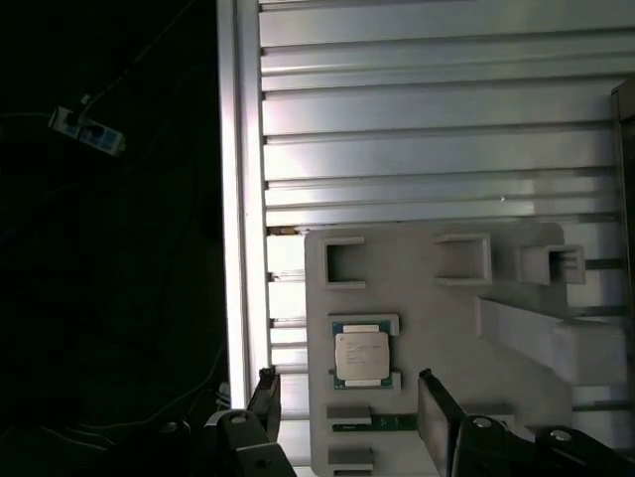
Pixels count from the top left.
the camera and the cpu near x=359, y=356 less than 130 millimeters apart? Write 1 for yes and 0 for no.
0
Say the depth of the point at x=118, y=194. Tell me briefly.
Measured from the camera, the point at x=118, y=194 is 1179 millimeters away.
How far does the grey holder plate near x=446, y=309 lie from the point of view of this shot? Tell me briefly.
The grey holder plate near x=446, y=309 lies at roughly 327 millimeters from the camera.
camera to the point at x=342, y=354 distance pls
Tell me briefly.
The depth of the point at x=342, y=354 is 316 millimeters.
